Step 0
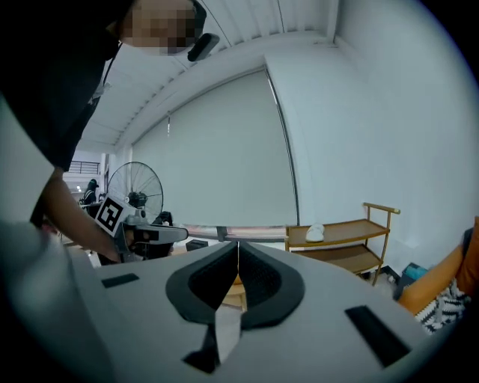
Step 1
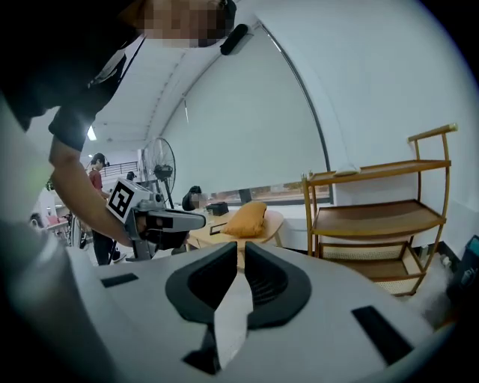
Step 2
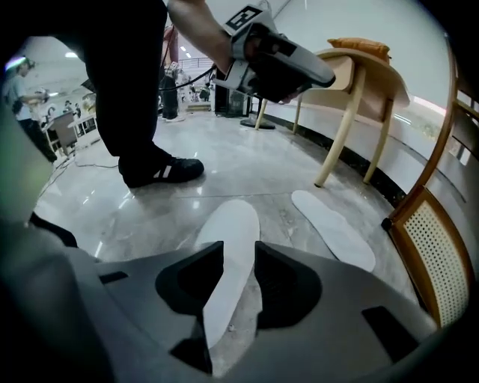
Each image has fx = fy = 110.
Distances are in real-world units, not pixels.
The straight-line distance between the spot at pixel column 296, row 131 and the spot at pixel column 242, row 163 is 979 mm.
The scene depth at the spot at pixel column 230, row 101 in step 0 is 1230 mm.
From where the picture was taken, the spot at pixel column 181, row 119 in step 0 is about 1511 mm away.
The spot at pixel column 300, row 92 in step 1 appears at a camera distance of 720 mm.
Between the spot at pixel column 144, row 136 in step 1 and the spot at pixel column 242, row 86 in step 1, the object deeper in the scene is the spot at pixel column 144, row 136 in step 1.
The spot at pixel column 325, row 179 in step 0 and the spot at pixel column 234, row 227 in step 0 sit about 1138 mm from each other.
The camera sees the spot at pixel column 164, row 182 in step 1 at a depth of 1161 mm.
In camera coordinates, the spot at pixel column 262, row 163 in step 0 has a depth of 1128 mm.
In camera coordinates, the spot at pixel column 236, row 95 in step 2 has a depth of 1647 mm.
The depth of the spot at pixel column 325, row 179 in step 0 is 760 mm.
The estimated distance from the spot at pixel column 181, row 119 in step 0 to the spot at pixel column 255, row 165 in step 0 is 1410 mm.
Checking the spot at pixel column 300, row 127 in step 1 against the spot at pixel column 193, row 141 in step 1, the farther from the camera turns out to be the spot at pixel column 193, row 141 in step 1.
